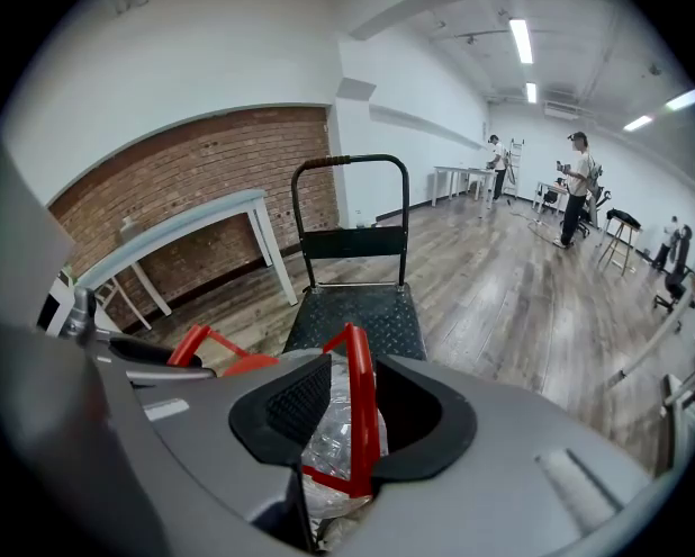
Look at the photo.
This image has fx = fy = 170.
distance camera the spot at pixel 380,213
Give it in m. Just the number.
2.146
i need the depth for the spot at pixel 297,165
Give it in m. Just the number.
1.319
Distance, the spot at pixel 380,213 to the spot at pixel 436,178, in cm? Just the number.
132.2
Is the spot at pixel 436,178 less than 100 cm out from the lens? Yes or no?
no
